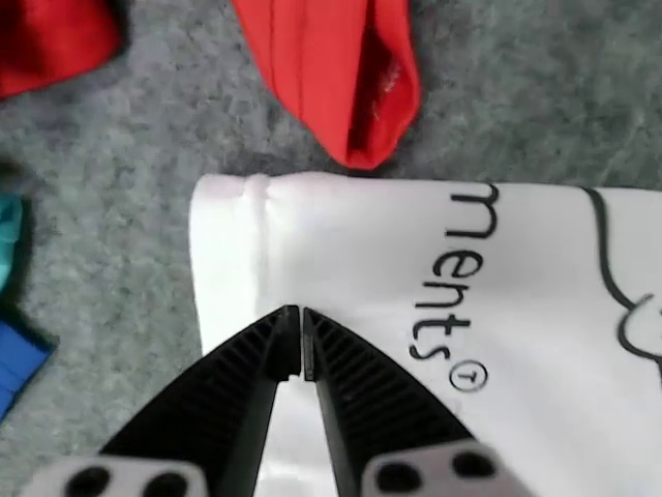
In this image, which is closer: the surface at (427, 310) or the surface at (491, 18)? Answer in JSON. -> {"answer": "surface at (491, 18)"}
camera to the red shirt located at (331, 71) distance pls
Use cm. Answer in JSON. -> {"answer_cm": 9.5}
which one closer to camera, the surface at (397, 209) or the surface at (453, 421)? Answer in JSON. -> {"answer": "surface at (453, 421)"}
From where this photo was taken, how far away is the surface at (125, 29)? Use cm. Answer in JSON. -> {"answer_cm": 11.2}
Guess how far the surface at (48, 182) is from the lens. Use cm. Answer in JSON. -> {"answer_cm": 12.7}
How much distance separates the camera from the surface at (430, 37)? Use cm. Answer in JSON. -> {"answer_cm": 11.2}
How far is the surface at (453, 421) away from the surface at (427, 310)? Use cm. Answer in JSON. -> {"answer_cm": 5.2}
